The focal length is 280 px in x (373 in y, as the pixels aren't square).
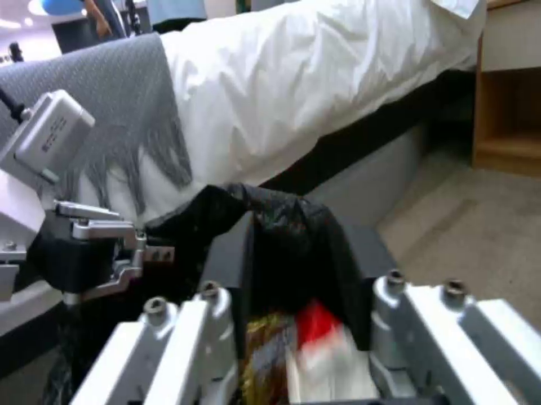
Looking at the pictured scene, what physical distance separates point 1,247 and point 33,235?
1.5 centimetres

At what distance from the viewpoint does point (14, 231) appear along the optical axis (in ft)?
0.532

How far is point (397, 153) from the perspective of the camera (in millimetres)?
950

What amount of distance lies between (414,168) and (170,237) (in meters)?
1.093

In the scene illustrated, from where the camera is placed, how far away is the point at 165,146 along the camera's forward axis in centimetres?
49.4

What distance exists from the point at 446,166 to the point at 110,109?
119.0cm

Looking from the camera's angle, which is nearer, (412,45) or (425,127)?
(412,45)

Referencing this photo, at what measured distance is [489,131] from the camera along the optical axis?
1.055 metres

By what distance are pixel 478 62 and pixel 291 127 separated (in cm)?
79.9

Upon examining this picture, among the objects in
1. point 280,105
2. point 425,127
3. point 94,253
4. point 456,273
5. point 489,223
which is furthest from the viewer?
point 425,127

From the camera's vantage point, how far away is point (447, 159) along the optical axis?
1.173m

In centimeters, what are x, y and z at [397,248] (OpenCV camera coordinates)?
(37.7, 10.7, 81.7)

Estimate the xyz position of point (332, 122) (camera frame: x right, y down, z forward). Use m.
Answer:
(0.156, -0.146, 0.689)

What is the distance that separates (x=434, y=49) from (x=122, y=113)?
2.841 feet

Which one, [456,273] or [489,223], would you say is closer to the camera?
[456,273]

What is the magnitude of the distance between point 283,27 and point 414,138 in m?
0.693

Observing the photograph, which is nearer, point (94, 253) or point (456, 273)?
point (94, 253)

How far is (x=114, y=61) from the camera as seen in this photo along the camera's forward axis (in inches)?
18.18

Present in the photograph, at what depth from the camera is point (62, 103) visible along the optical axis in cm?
17.6

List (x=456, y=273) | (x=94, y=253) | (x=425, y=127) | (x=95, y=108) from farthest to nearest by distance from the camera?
(x=425, y=127) → (x=456, y=273) → (x=95, y=108) → (x=94, y=253)

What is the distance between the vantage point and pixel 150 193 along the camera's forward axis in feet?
1.621

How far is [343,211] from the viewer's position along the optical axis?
82.0cm

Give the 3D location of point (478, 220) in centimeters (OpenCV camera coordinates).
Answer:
(62.6, 4.6, 82.6)
